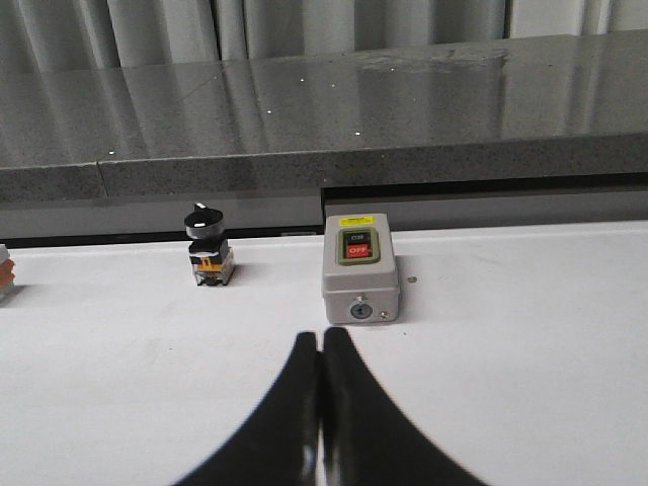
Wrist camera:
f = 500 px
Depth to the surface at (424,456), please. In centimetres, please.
6.7 centimetres

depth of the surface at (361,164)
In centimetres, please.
48.2 centimetres

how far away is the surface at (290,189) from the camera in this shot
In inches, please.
20.1 inches

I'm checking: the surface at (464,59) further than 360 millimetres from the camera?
Yes

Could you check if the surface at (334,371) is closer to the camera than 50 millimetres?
No

